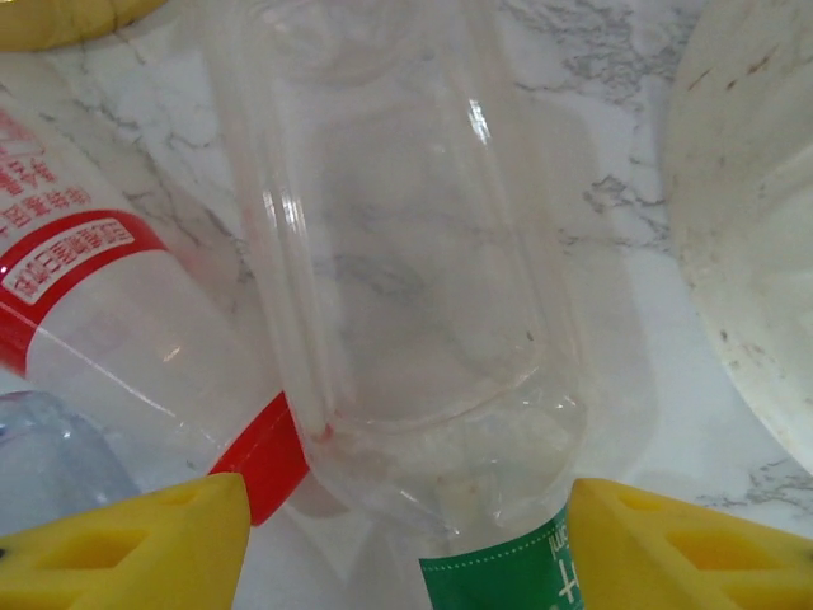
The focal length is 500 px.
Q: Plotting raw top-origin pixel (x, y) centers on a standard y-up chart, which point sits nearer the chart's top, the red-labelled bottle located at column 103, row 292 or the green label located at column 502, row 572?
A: the green label
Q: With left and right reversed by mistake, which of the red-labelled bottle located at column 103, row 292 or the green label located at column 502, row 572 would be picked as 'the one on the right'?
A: the red-labelled bottle
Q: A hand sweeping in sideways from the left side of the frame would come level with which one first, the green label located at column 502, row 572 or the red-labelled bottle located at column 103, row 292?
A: the red-labelled bottle
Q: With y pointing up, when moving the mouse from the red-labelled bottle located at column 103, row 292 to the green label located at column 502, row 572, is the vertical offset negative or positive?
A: negative
